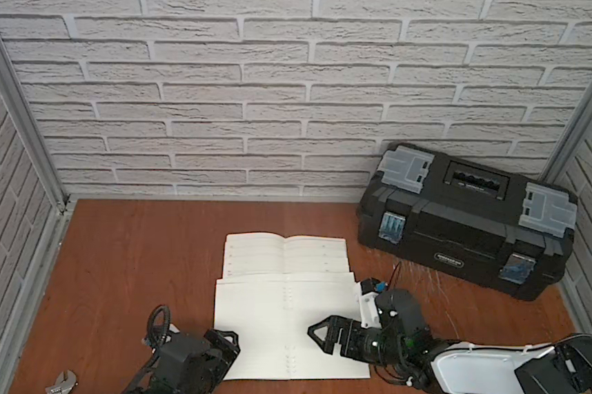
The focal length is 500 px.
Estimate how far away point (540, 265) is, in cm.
94.7
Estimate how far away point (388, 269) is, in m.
1.111
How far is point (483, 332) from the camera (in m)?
0.989
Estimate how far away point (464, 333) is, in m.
0.995
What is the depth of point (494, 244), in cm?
95.4
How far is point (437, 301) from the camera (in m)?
1.049
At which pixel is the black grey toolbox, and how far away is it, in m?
(499, 231), 0.949 m
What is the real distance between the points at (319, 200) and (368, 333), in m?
0.487
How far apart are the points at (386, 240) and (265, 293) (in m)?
0.282
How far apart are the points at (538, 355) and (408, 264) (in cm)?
58.0
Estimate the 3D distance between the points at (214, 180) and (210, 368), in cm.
55.9
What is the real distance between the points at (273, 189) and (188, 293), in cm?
35.0
